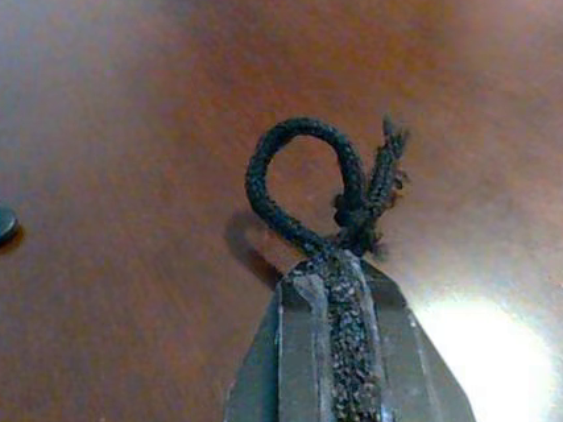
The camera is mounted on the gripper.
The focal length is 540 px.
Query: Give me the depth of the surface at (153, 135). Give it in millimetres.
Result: 161 millimetres
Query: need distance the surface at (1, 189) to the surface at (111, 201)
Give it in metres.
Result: 0.032 metres
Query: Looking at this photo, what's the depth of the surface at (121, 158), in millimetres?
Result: 155 millimetres
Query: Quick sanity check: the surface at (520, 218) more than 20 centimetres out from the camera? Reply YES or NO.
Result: NO
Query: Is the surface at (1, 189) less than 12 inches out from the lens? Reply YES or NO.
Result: YES
